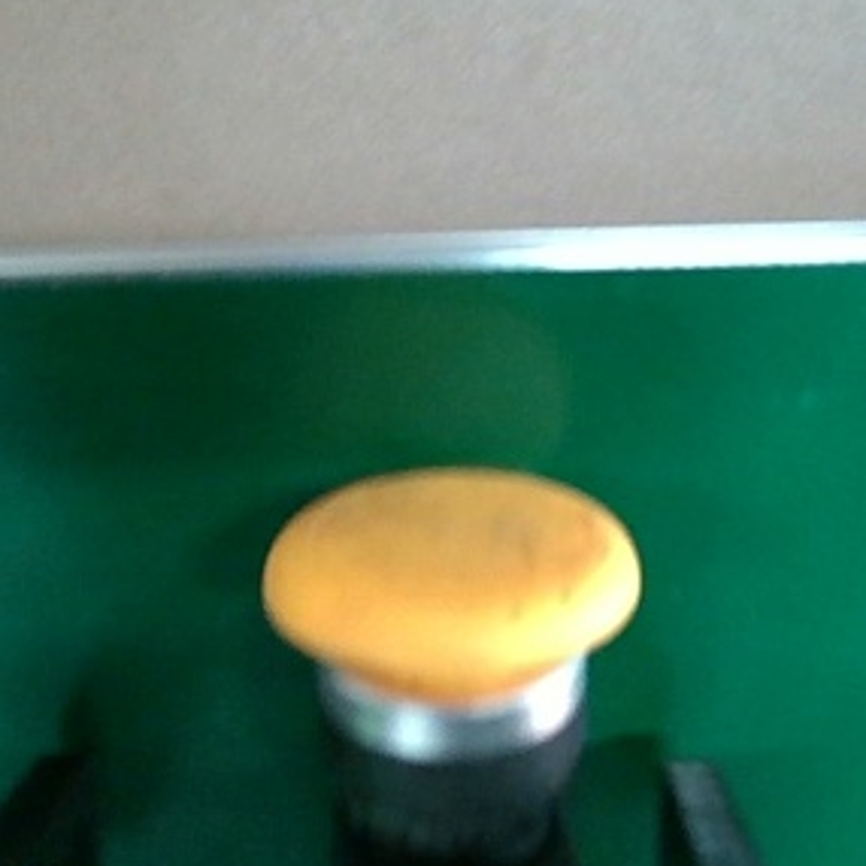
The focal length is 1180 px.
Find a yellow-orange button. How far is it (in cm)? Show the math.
Location: (434, 582)
Opposite edges: (264, 587), (640, 587)
Size in pixels = 640 − 264 = 376 px
Physical size ≈ 4.1 cm
Distance from the camera = focal length × physical size / size in pixels = 1180 × 4.1 / 376 = 12.9 cm
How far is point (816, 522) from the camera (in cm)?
14.7
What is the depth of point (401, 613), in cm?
12.1
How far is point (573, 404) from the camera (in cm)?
14.1
